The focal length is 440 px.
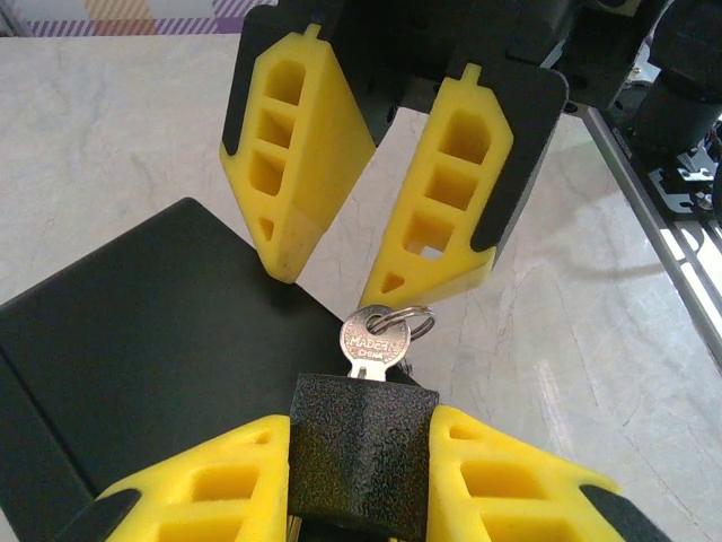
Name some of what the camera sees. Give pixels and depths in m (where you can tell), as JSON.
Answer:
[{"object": "black rectangular box", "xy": [135, 339], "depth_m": 0.117}, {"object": "wire ring", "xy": [417, 322]}, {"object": "thin silvery metal key", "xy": [376, 342], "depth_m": 0.102}, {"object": "pale marble-patterned table", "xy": [114, 124], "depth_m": 0.460}]

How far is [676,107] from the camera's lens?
38.6cm

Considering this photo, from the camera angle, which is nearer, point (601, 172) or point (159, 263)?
point (159, 263)

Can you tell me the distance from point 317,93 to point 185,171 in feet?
1.143

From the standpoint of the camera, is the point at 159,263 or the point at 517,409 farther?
the point at 517,409

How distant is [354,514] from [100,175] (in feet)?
1.424

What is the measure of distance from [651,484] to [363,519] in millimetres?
265

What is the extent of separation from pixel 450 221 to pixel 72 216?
1.288 feet

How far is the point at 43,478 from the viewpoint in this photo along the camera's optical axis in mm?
96

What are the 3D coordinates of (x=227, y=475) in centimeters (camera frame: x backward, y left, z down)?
(-7.0, 2.0, 3.2)

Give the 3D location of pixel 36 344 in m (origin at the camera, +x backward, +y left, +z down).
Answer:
(-0.115, 0.084, 0.019)

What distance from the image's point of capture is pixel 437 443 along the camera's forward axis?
0.247 feet

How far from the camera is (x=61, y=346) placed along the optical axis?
11.5cm

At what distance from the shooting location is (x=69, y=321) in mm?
120

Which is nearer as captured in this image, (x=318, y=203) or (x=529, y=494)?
(x=529, y=494)

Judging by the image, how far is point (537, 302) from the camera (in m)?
0.333

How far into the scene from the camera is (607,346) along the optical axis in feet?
1.024

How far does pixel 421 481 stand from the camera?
7.8 centimetres
